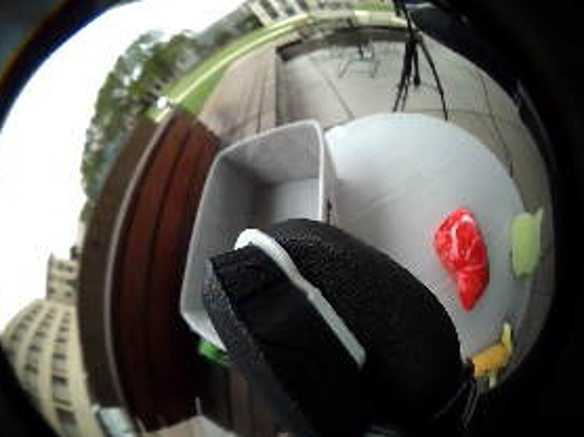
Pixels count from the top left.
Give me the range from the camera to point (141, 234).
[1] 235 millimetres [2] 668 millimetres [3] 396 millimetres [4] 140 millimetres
[2]

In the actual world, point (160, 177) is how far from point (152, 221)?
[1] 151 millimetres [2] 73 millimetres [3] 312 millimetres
[3]

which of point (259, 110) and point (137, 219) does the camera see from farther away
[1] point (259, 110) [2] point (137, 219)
[1]

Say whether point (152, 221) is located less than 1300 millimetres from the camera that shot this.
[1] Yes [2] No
[1]

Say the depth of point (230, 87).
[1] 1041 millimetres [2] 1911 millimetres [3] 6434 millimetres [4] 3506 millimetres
[2]

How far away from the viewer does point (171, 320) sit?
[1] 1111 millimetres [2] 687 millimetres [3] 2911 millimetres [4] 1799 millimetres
[2]

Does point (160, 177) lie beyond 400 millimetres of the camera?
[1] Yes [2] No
[1]

